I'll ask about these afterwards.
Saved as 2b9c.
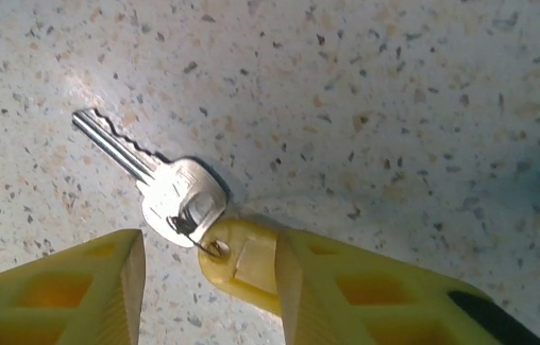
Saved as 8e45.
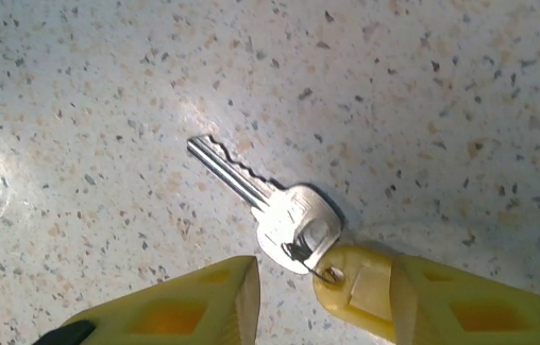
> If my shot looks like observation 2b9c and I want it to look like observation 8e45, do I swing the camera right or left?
left
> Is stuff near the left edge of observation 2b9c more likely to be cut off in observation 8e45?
no
